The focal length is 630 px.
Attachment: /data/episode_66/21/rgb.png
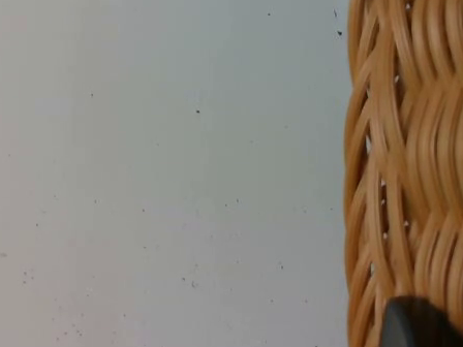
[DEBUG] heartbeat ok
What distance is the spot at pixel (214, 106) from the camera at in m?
It's 0.311 m away.
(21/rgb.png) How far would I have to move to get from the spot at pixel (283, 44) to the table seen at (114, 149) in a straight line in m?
Roughly 0.107 m.
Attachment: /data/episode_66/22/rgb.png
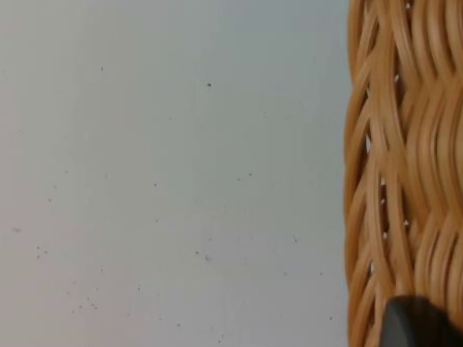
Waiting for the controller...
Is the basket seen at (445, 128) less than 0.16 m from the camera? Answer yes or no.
yes
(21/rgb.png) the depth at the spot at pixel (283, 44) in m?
About 0.331 m from the camera.
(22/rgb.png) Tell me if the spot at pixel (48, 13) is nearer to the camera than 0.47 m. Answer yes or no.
yes
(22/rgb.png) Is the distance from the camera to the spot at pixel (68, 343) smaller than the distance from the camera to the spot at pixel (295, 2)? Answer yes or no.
yes
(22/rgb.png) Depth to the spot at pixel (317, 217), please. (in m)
It's about 0.324 m away.
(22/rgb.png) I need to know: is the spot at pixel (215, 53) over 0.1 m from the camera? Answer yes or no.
yes
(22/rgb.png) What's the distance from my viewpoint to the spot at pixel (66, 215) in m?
Roughly 0.274 m.
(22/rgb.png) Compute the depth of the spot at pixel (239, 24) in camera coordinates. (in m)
The depth is 0.311 m.
